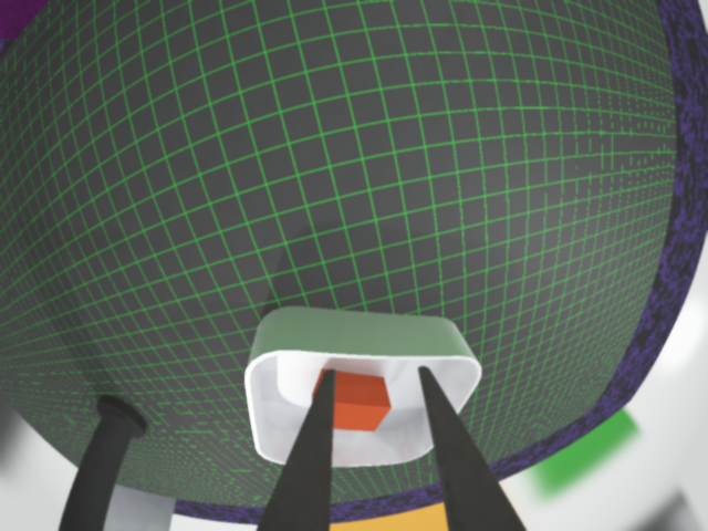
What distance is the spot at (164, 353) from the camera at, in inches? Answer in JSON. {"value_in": 9.4}
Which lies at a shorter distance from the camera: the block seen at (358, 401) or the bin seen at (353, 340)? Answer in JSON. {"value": "bin"}
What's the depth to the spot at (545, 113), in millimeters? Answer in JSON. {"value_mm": 173}
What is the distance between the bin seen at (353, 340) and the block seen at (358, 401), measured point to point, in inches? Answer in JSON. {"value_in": 3.0}
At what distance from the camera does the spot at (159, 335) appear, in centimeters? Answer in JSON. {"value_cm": 22.8}
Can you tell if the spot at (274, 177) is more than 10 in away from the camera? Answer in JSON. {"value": false}
